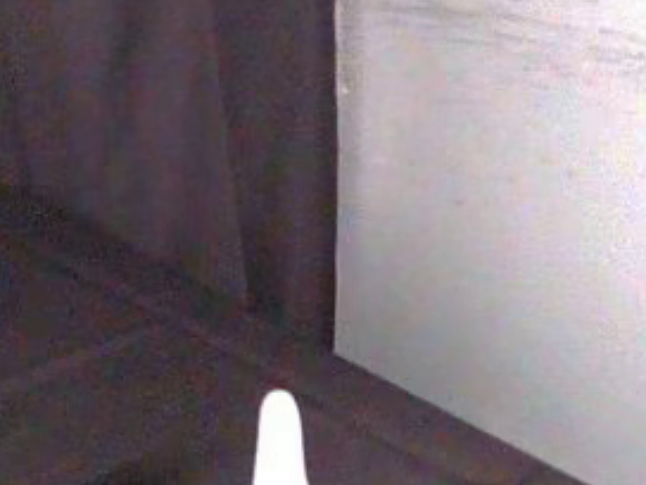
Q: Checking: how far is pixel (252, 255) from my camera right now? Give it in centimeters. Digits only.
A: 93.8
Q: Checking: how far is pixel (594, 452) from my camera right now? Give it in centimeters. Digits only.
A: 85.5
Q: Checking: how far is pixel (336, 421) from my camera right now? Give it in centimeters. Digits only.
A: 53.6
Q: Checking: how far is pixel (530, 117) from my camera right now? Give it in centimeters. Digits only.
A: 78.1
Q: Checking: how far is pixel (91, 212) from my camera right now? Give it in centimeters. Digits only.
A: 86.1
